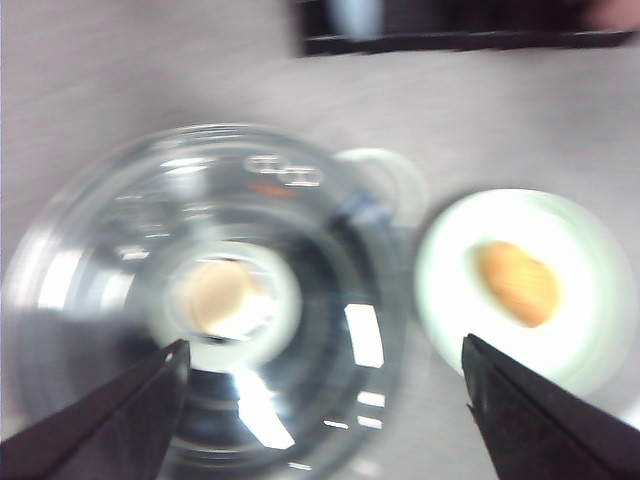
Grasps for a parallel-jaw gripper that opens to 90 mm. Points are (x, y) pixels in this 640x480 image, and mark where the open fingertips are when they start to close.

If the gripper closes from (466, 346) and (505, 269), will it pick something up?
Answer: No

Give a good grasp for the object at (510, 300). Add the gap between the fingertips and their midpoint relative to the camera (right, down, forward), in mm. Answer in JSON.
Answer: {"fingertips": [[478, 308], [539, 252]], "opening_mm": 90, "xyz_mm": [173, 40, 446]}

